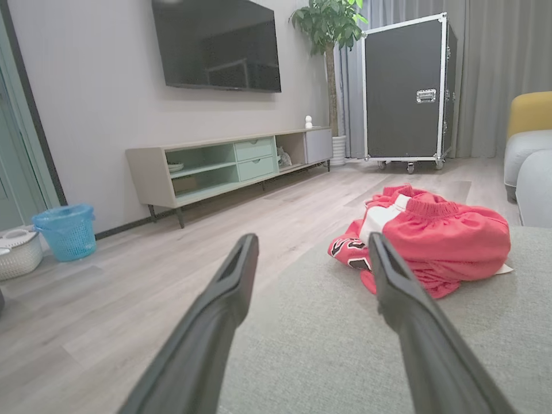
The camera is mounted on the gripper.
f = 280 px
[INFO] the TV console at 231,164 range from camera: 2.14 m
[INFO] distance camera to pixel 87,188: 1.79 m
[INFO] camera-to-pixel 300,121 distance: 3.32 m
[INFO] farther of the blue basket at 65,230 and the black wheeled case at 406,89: The black wheeled case
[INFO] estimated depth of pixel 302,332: 0.28 m
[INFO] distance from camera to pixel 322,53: 3.47 m
